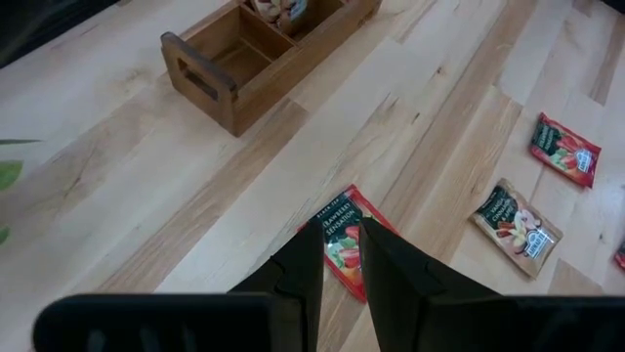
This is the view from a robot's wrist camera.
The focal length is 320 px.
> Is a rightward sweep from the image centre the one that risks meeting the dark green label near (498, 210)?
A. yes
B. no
A
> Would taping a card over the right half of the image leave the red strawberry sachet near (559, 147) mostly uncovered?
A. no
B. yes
A
